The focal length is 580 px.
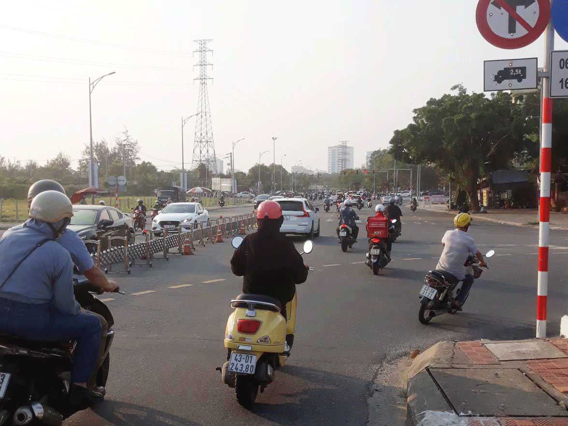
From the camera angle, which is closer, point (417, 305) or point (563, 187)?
point (417, 305)

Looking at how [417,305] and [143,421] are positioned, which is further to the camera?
[417,305]

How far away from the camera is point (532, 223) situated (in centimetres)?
3392

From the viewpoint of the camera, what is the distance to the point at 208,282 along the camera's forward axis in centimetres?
1173

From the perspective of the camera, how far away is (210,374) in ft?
19.0

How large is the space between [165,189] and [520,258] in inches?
1400

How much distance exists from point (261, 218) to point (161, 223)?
1804 cm

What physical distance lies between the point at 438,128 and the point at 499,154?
6.64 metres

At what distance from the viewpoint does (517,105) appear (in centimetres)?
4778

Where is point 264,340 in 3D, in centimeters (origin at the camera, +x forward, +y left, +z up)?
(468, 16, -104)

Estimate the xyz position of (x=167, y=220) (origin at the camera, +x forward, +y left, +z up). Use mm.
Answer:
(22625, 4581, -314)

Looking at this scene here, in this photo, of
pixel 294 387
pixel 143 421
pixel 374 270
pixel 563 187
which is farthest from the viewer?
pixel 563 187

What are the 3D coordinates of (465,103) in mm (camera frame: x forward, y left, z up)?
(48896, -15360, 9306)

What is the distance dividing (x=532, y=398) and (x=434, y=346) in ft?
6.03

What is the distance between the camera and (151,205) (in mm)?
54458

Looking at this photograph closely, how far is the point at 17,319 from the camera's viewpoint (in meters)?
3.83

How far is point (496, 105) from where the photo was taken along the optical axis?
47153 mm

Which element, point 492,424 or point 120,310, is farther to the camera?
point 120,310

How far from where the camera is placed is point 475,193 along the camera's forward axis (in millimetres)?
50714

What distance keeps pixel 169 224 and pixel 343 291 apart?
42.8 feet

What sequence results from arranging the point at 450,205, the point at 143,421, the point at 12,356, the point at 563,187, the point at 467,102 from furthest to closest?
the point at 450,205
the point at 467,102
the point at 563,187
the point at 143,421
the point at 12,356

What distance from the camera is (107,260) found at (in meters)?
13.3

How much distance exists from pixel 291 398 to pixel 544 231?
3366 mm
